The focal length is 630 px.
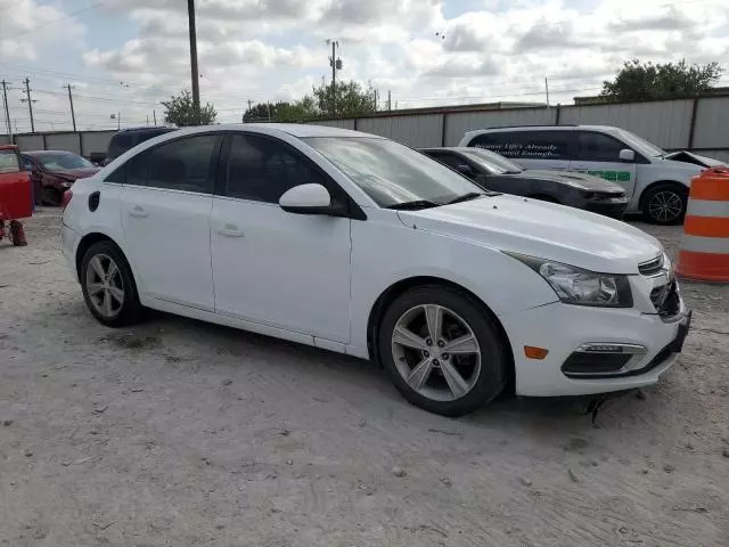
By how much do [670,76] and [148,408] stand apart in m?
51.9

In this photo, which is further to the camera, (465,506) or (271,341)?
(271,341)

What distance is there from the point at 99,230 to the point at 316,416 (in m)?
2.53

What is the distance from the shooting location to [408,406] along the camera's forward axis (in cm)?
364

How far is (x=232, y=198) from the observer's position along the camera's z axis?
13.8 ft

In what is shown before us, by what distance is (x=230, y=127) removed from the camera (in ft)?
14.6

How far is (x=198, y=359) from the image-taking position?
4430 millimetres

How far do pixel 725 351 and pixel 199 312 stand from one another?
148 inches

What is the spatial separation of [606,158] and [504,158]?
226cm

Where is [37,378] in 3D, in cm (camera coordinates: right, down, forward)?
(-213, 68, 410)

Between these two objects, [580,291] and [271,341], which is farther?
[271,341]

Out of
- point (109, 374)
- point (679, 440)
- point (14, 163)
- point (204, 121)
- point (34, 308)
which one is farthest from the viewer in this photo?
point (204, 121)

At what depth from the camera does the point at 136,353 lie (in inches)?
179

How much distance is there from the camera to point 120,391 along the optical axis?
390 centimetres

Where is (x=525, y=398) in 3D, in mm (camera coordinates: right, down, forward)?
(886, 685, 3467)

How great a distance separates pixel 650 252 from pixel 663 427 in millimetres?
966

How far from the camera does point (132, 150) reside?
4.96 m

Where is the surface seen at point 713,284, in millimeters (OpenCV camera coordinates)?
(3592, 111, 6492)

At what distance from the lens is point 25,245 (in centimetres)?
934

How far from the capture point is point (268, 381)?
4.04 m

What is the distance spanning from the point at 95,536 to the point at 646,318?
272cm

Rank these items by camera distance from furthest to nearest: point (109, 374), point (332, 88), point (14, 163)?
point (332, 88) → point (14, 163) → point (109, 374)

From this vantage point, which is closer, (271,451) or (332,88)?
(271,451)
